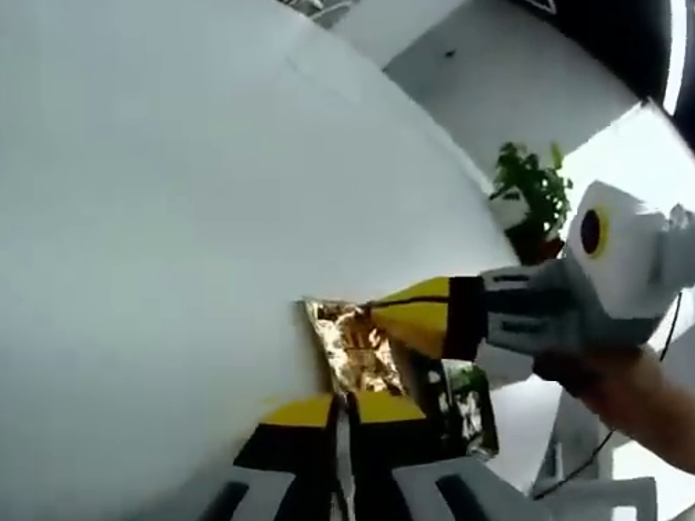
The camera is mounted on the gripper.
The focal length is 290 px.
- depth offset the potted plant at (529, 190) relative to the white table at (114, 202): 71.4 centimeters.
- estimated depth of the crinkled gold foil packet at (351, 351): 14.7 centimeters.
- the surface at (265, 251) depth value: 14.7 centimeters.
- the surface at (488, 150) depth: 235.4 centimeters.
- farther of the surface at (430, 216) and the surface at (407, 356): The surface at (430, 216).
